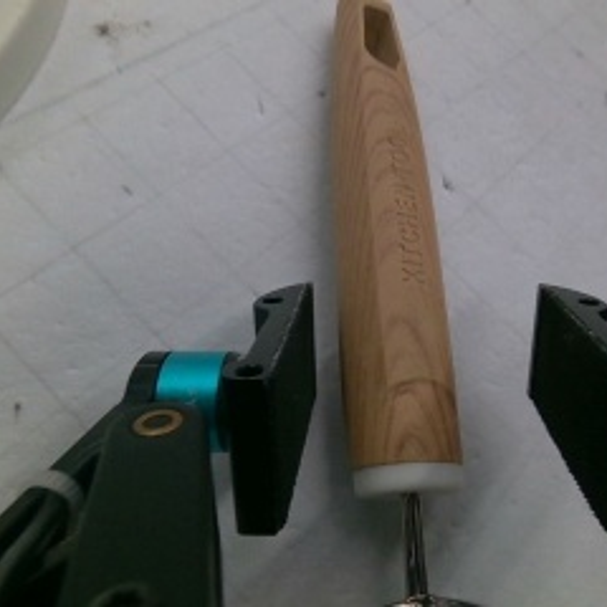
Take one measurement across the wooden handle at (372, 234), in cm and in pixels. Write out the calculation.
Physical size ≈ 2.0 cm
Edge pixels: (336, 238), (434, 229)
Apparent size = √((434 - 336)² + (238 - 229)²) = 98 px
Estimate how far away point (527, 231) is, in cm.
14.4
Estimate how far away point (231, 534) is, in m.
0.096
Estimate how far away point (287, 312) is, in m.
0.082
